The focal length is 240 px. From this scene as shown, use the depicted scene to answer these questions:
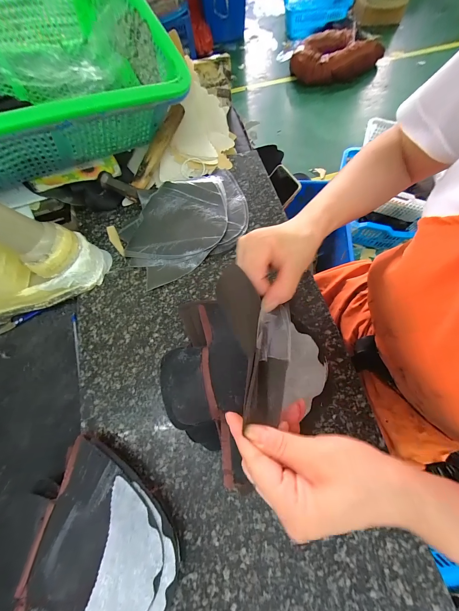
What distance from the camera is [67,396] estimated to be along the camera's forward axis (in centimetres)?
33.1

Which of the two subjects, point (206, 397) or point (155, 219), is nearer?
point (206, 397)

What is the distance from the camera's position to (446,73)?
19.7cm

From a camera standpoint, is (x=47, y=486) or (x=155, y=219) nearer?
(x=47, y=486)

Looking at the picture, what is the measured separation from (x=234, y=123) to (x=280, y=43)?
229.1 centimetres

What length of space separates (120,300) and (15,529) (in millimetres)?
274

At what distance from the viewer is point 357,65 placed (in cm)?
179.6

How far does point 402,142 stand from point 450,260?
0.210m

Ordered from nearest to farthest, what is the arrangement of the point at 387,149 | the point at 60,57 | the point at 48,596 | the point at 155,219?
the point at 48,596 < the point at 387,149 < the point at 155,219 < the point at 60,57

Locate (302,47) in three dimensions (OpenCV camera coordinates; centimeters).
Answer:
(54.5, -192.1, 181.5)

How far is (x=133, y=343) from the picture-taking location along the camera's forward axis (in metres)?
0.334

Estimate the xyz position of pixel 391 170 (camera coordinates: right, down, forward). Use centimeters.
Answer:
(20.7, -17.3, 31.3)

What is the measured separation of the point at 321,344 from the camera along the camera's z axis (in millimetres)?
321

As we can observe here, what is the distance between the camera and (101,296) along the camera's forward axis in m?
0.366

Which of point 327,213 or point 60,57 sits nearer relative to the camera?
point 327,213

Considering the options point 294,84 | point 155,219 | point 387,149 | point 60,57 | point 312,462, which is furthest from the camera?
point 294,84

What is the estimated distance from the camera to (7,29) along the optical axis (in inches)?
16.13

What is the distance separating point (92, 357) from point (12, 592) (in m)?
0.225

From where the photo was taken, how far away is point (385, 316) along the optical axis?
27.1 centimetres

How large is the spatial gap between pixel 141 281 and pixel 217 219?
0.152 metres

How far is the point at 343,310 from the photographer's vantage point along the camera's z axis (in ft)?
1.295

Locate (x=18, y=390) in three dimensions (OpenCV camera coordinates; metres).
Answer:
(-0.290, 0.117, 0.336)

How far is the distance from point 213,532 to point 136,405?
0.156 meters
